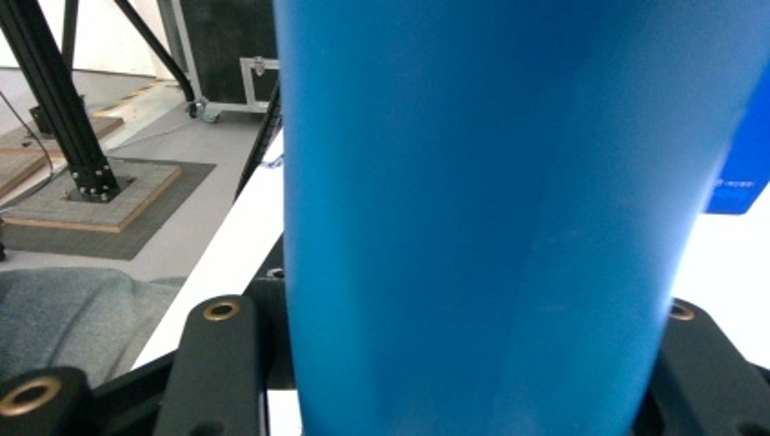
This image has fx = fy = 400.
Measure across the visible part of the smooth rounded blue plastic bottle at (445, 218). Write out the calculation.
Physical size ~ 5.4 cm
Opposite edges: (286, 218), (692, 218)
Size in pixels = 692 - 286 = 406 px
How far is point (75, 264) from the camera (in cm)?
115.9
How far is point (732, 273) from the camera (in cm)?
24.4
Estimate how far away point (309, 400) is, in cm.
7.0
